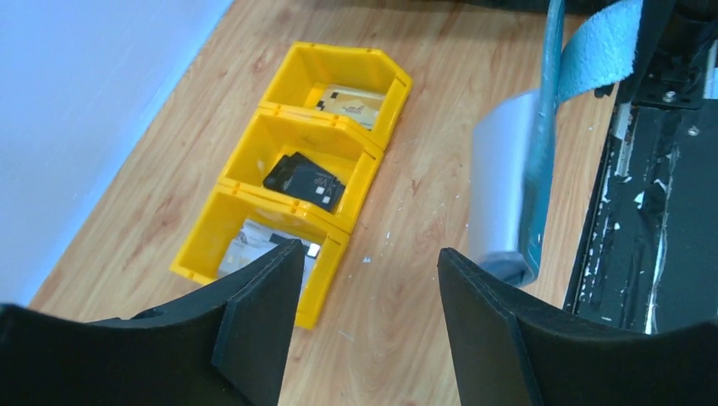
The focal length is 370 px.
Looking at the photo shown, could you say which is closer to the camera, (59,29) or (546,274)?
(546,274)

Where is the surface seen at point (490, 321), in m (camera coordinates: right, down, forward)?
(0.030, 0.028, 0.087)

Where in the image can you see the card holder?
(535, 170)

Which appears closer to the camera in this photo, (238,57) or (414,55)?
(414,55)

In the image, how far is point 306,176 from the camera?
1.684 feet

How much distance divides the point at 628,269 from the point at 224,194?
0.47m

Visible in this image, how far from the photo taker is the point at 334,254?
0.44 m

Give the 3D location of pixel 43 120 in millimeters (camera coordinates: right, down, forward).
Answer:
(-471, -126, 528)

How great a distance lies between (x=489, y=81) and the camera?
0.52 meters

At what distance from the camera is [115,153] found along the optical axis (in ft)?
2.07

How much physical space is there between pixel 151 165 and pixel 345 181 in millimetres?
352

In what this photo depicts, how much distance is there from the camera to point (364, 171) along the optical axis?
18.39 inches

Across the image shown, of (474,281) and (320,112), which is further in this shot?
(320,112)

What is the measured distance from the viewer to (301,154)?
536 millimetres

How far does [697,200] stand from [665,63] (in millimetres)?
187

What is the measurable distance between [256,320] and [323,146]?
0.42m

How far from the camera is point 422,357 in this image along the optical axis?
1.317 feet

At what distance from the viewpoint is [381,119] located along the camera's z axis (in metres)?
0.48
